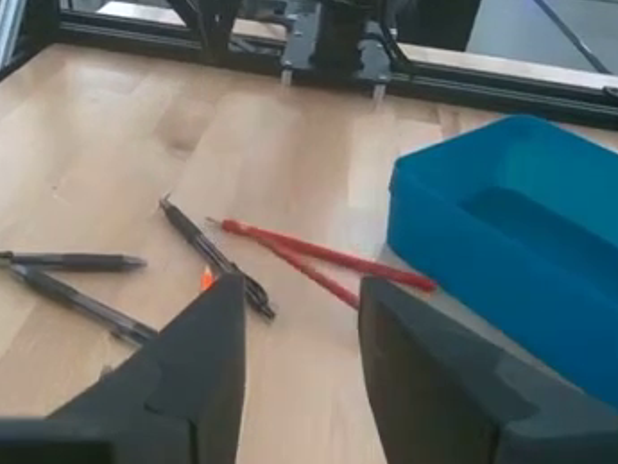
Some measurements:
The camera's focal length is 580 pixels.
Euclidean the point at (x=196, y=434)–the point at (x=255, y=366) (mm)	289
the point at (x=255, y=366)/the point at (x=588, y=60) closer to camera	point at (x=255, y=366)
closest to lens, the point at (x=538, y=205) or the point at (x=72, y=294)	point at (x=72, y=294)
farthest of the point at (x=454, y=6) and the point at (x=486, y=65)	point at (x=454, y=6)
